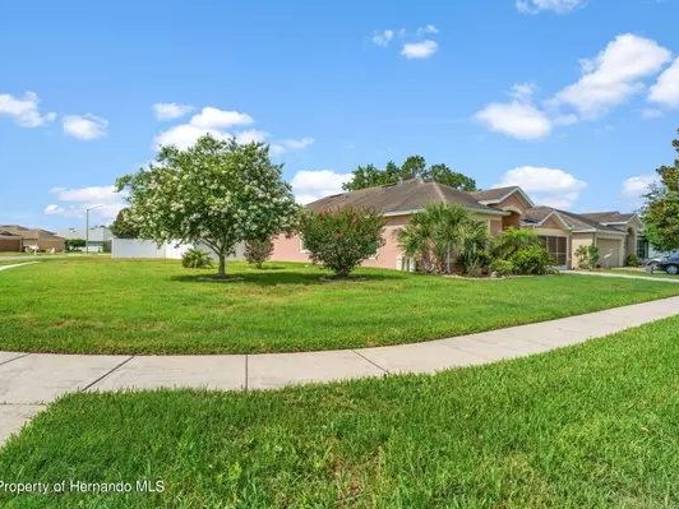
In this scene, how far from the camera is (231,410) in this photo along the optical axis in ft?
11.5

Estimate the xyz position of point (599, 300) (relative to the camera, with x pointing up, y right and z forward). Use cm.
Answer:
(-118, 668, 1135)

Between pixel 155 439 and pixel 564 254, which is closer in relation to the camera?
pixel 155 439

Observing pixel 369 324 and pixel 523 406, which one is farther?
pixel 369 324

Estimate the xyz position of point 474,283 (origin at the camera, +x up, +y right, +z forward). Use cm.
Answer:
(-97, 443, 1445)

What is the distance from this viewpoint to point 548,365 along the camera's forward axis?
16.8 ft

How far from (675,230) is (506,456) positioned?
2322 cm

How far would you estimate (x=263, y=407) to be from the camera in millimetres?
3611

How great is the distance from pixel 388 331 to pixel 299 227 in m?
8.70

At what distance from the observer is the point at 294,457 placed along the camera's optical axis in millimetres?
2816

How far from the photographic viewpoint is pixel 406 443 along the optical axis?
3.02 meters

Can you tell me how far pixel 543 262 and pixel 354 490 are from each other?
20.1 metres

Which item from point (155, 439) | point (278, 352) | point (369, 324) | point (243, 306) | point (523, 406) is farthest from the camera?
point (243, 306)

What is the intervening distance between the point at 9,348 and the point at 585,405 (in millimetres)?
6528

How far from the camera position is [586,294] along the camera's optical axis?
12572 millimetres

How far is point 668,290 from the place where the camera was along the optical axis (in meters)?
14.4

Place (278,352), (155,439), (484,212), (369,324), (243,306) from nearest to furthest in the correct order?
(155,439) < (278,352) < (369,324) < (243,306) < (484,212)

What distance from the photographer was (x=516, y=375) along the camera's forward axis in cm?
469

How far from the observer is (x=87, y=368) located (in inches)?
186

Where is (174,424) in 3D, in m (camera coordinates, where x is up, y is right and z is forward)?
(-1.27, -1.24, 3.22)

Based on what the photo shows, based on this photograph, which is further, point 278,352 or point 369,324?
point 369,324

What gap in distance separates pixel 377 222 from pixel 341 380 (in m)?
11.3

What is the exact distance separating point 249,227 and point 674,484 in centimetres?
1166
